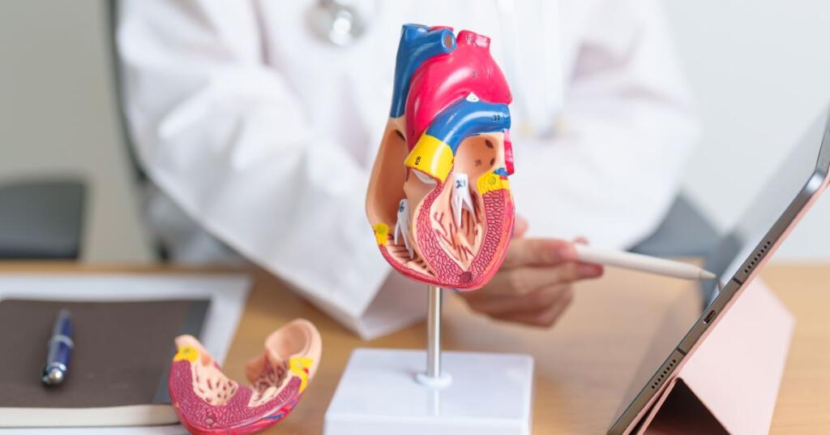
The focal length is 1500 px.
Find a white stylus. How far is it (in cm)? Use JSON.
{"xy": [641, 263], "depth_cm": 83.8}
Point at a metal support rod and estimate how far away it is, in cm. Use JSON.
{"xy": [434, 332], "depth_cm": 83.4}
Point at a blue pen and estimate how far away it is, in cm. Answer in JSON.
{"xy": [59, 351], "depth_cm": 90.8}
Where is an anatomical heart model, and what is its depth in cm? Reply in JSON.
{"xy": [443, 161], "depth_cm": 75.5}
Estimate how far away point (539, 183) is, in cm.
117.0
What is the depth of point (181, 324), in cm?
97.9
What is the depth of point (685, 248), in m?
1.191
